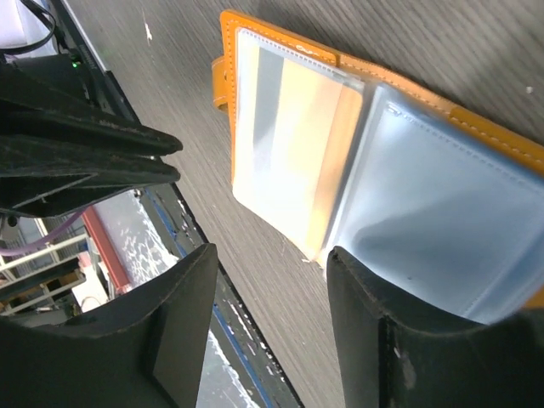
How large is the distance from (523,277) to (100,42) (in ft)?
1.237

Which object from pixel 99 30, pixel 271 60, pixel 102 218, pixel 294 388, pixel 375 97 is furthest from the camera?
pixel 102 218

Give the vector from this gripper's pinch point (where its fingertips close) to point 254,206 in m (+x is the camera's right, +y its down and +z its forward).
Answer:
(-0.008, -0.019, 0.053)

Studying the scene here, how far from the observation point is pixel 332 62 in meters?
0.125

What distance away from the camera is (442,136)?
104 mm

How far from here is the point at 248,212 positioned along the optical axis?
236 millimetres

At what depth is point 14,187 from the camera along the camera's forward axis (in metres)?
0.172

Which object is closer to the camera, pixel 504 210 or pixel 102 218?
pixel 504 210

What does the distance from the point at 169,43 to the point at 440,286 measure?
213mm

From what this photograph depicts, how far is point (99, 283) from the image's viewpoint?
999mm

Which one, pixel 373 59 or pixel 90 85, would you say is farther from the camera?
pixel 90 85

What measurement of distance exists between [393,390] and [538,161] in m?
0.068

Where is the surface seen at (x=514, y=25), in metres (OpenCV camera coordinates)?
(0.060, -0.044, 0.089)

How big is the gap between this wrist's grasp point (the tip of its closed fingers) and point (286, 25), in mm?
93

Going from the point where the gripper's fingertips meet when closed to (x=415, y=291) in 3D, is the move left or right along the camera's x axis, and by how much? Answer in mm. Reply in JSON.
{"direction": "right", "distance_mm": 52}

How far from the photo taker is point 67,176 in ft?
0.563

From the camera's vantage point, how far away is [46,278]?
3.668 m

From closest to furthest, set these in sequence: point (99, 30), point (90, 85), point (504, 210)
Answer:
point (504, 210)
point (99, 30)
point (90, 85)

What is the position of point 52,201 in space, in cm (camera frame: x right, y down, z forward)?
(-11.4, -0.2, 19.2)

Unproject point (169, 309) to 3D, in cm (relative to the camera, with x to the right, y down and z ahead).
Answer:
(-2.3, 2.4, 8.4)

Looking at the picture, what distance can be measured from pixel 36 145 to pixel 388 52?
0.139m

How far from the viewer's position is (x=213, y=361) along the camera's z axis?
43.3 centimetres

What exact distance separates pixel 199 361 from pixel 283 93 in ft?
0.334

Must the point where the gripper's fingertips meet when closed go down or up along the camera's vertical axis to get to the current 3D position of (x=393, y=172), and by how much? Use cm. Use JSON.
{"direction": "up", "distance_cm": 3.0}

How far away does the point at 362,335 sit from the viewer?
86 mm

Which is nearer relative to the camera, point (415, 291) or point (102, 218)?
point (415, 291)

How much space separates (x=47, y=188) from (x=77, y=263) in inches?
163.01
